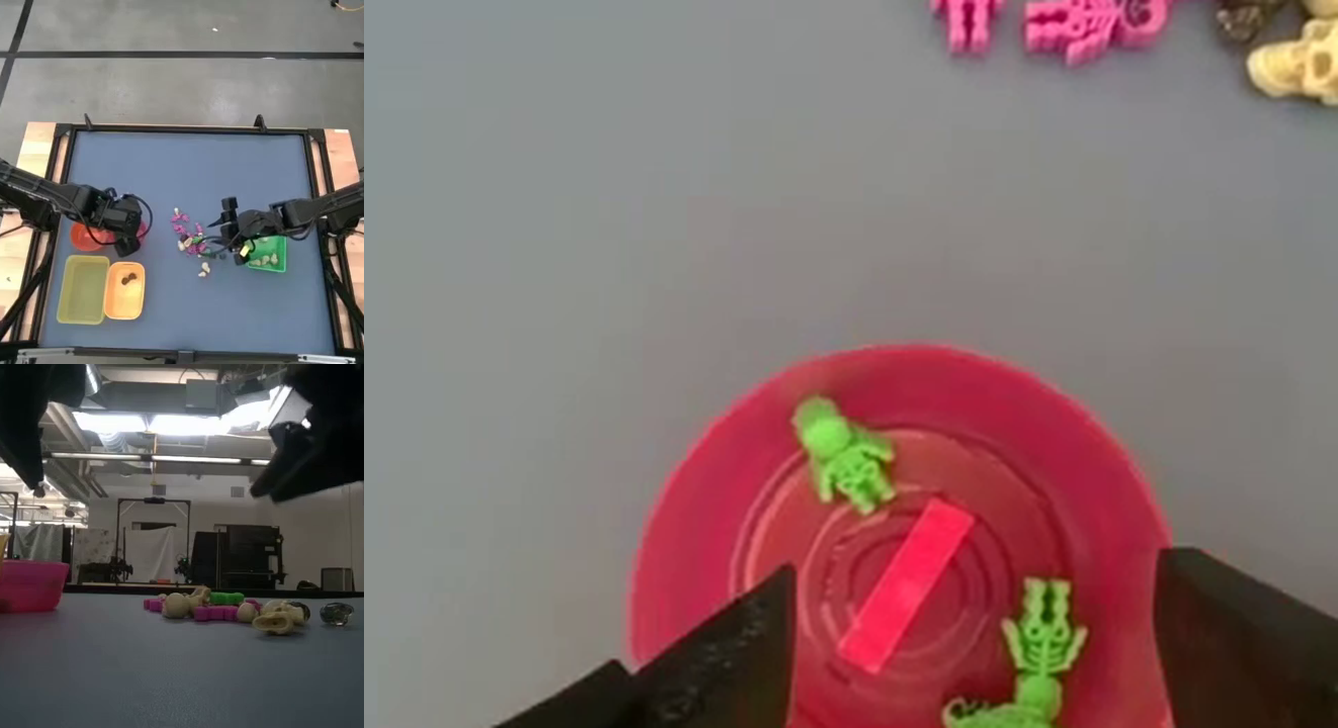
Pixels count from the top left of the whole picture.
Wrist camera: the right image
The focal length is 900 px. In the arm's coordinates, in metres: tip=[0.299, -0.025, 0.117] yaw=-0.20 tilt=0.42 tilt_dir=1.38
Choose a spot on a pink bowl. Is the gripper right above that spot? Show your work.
Pink bowl: at (905, 619)
Where the gripper would land: (916, 544)
Error right in the picture ≈ -0.002 m
Error up in the picture ≈ -0.020 m
Picture right, in the arm's axes = (cos(yaw), sin(yaw)) = (cos(-0.20), sin(-0.20)) = (0.980, -0.199)
Picture up, in the arm's axes = (-sin(yaw), cos(yaw)) = (0.199, 0.980)
Move = error right × picture right + error up × picture up = -0.002 × (0.980, -0.199) + (-0.020) × (0.199, 0.980) = (-0.006, -0.019) m
New position = tip + move = (0.299, -0.025) + (-0.006, -0.019) = (0.293, -0.044) m
Distance to move = √((-0.006)² + (-0.019)²) = 0.01992 m
Lined up (within 0.02 m)? 0.01992 < 0.02, so yes
